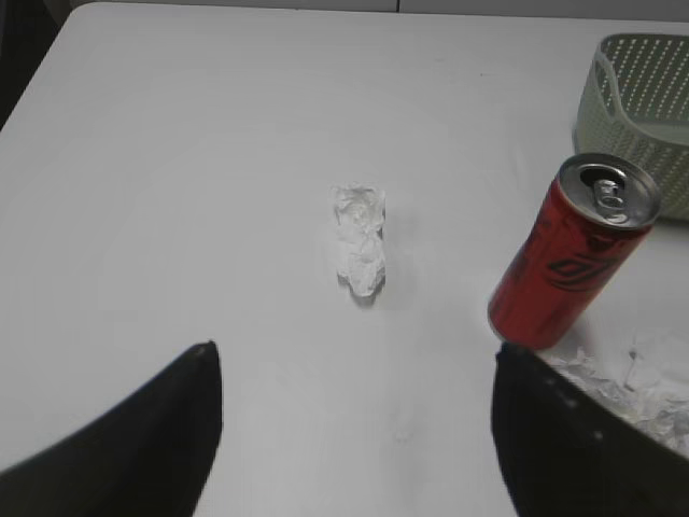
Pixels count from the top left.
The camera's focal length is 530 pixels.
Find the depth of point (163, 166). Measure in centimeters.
Approx. 47.3 centimeters.
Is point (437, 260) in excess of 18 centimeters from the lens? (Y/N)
Y.
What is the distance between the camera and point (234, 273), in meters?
Approx. 0.406 meters.
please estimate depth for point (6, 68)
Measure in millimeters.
Approx. 695 millimeters.
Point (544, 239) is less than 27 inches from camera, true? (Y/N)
Y.
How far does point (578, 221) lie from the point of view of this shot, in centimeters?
Approx. 27.7 centimeters.
